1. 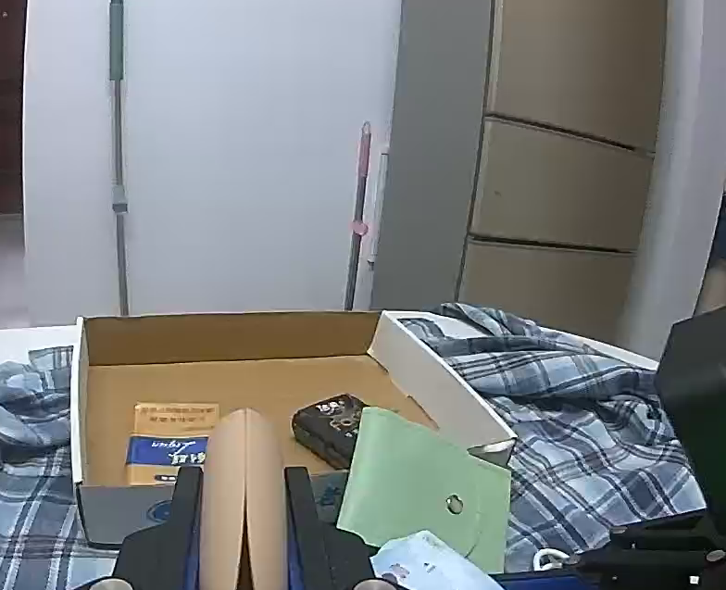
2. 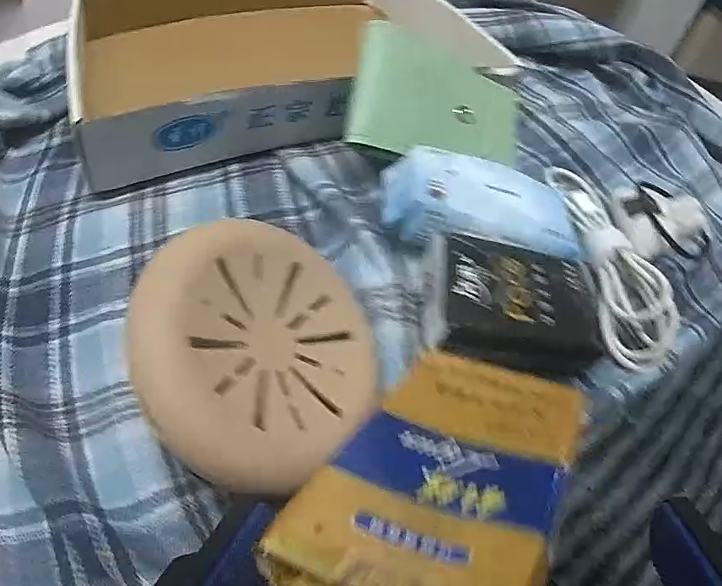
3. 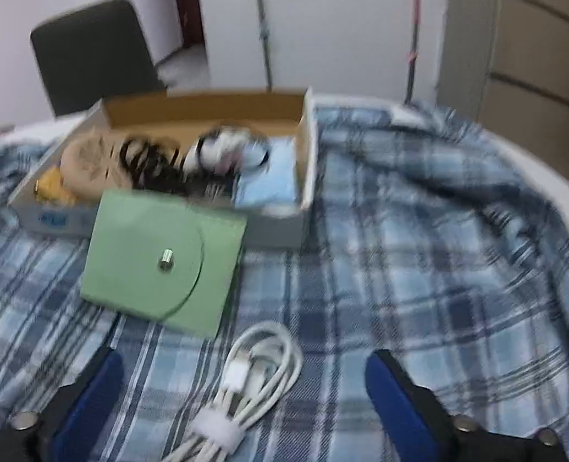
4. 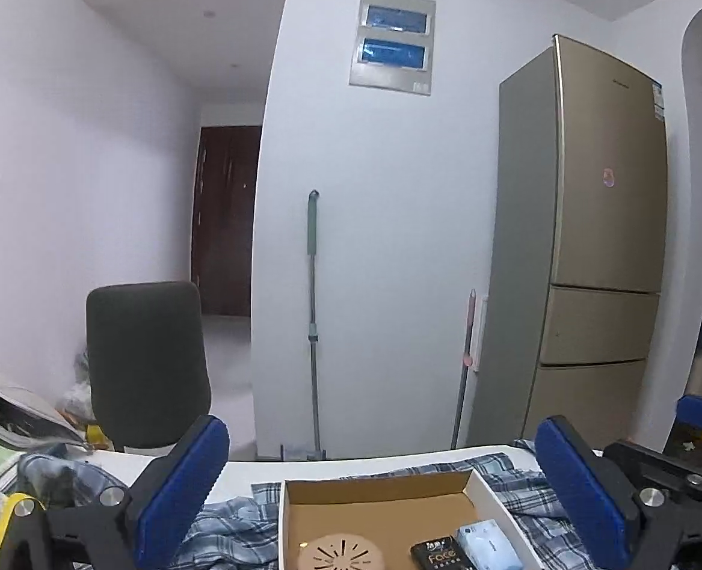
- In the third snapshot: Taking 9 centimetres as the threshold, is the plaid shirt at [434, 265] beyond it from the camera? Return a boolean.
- True
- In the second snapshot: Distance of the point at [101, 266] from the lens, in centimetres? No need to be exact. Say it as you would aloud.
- Nineteen centimetres.
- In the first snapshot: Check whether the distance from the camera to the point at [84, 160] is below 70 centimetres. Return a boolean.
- False
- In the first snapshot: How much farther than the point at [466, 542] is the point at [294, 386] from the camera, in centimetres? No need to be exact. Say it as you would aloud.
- Fifteen centimetres.
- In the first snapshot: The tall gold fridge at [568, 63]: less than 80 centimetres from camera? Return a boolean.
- False
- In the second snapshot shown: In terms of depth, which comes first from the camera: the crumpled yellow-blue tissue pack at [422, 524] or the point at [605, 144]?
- The crumpled yellow-blue tissue pack at [422, 524].
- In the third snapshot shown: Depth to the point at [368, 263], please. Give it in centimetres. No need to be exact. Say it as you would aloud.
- Twenty-two centimetres.
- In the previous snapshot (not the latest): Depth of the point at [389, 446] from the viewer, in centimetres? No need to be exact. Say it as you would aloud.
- Thirteen centimetres.
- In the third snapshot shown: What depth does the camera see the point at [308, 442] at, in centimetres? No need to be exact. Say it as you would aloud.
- Thirteen centimetres.
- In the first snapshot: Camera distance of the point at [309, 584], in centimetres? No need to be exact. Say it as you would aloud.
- Eight centimetres.
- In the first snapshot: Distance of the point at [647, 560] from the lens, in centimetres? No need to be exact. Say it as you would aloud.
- Eighteen centimetres.
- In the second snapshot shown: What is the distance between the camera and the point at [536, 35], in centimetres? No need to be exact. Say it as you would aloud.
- Thirty-seven centimetres.
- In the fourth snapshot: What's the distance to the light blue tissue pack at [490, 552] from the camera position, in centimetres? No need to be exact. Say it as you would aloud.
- Twenty-eight centimetres.
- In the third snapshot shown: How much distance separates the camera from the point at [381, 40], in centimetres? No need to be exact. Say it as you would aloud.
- One hundred thirteen centimetres.
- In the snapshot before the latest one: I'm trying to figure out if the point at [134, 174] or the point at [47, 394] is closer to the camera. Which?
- The point at [47, 394].
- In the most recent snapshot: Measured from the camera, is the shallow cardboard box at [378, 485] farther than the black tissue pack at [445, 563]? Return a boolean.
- True
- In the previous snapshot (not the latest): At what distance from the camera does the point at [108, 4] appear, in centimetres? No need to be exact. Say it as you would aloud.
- Seventy-four centimetres.
